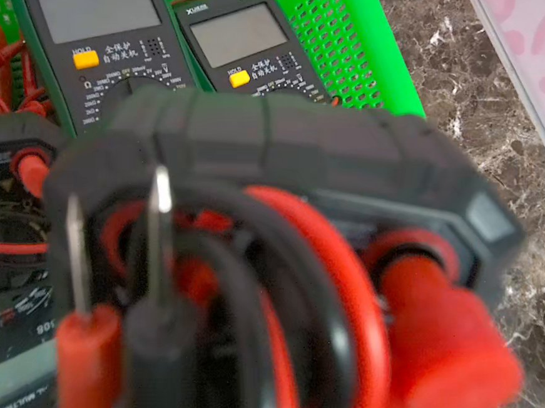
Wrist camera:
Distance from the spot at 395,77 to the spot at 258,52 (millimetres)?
93

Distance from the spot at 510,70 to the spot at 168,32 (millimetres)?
411

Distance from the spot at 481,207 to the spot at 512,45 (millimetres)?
587

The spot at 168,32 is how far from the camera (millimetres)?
237

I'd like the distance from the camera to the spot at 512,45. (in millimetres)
548

